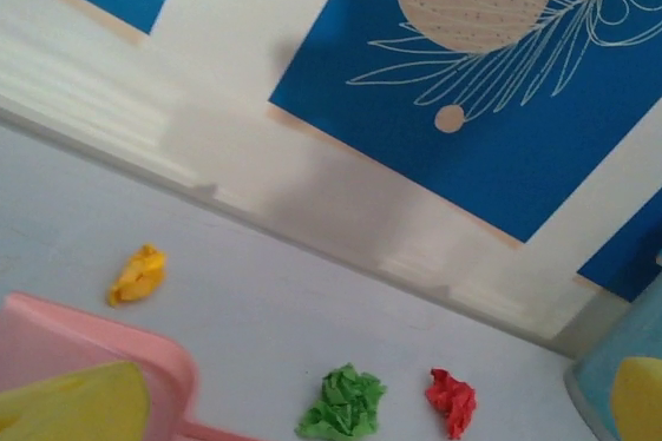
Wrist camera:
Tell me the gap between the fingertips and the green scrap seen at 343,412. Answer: Approx. 11.1 inches
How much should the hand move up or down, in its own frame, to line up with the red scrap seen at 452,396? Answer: Down: 11.1 inches
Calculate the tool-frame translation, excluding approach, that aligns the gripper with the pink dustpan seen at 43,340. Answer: Left: 7.9 inches / down: 4.7 inches
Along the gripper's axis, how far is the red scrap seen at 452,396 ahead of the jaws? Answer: Approx. 10.0 inches
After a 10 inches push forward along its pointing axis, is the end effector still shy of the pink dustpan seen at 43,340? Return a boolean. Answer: False
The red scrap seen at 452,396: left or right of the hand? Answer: Right
